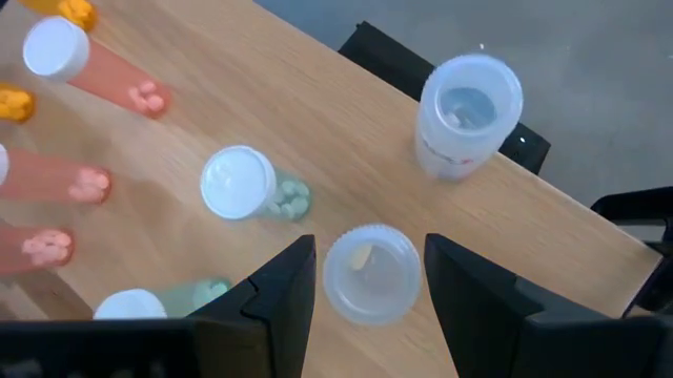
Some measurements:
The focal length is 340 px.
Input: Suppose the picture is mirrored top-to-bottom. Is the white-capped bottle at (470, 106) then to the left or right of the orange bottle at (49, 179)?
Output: Right
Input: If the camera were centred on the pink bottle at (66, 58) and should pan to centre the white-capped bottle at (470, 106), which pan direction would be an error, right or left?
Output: Left
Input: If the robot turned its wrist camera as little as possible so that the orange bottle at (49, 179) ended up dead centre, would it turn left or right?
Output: Left
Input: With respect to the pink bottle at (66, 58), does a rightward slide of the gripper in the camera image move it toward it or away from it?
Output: Away from it
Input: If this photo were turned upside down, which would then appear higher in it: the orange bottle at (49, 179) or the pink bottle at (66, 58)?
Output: The orange bottle
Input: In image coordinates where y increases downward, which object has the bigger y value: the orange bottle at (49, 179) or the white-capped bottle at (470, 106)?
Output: The orange bottle
